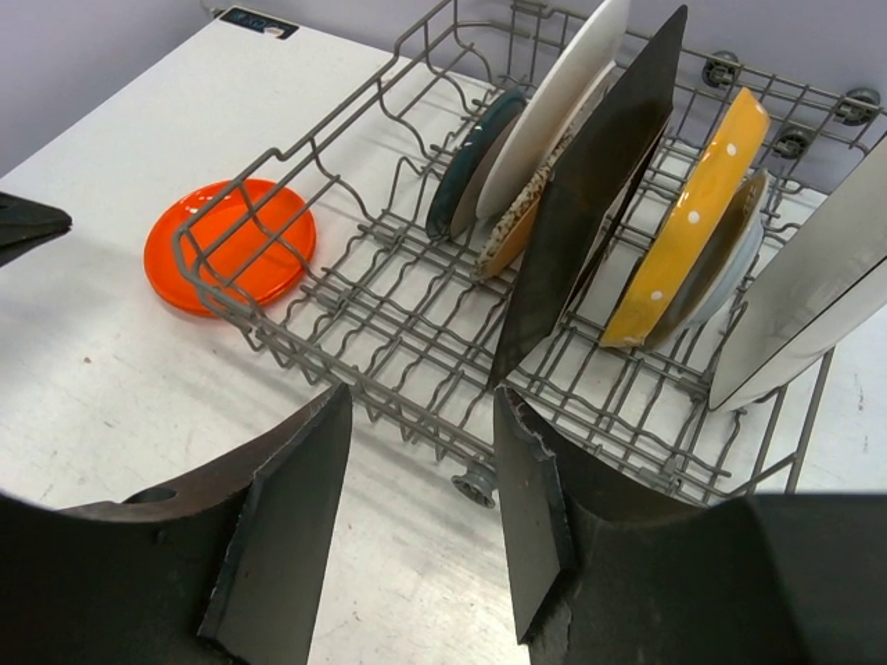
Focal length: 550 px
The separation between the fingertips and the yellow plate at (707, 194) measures 23.1 cm.
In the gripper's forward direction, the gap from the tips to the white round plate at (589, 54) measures 29.4 cm.
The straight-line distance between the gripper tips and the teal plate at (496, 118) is 31.4 cm.
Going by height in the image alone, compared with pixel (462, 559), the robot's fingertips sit higher.
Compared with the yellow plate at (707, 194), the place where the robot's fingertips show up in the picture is lower.
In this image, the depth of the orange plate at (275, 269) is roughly 48.1 cm.
